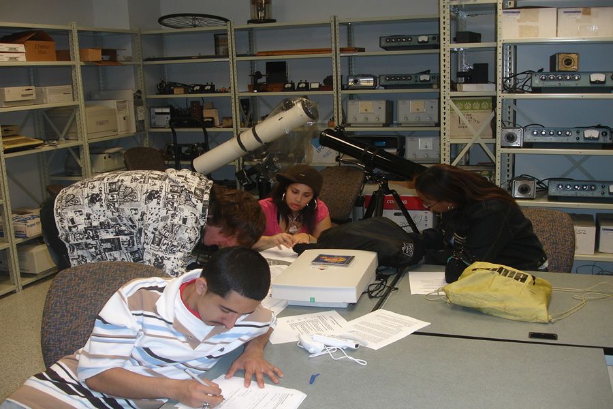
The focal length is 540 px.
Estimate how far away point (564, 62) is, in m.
3.44
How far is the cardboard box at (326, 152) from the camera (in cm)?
467.6
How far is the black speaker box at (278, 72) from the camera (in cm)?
483.2
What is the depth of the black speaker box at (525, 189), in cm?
357.4
